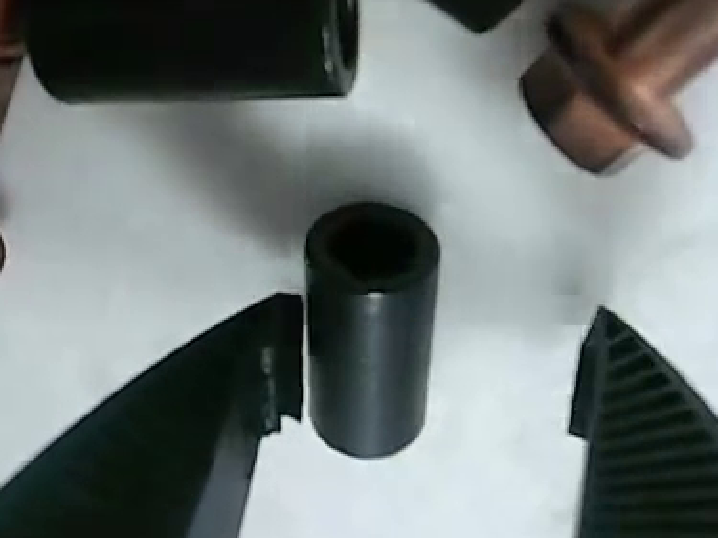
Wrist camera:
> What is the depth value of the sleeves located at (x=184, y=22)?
8.8cm
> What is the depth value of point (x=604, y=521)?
8.8cm
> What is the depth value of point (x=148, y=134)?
11.6cm
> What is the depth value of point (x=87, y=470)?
9.5cm
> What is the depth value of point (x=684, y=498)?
9.1cm
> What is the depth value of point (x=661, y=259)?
11.6cm
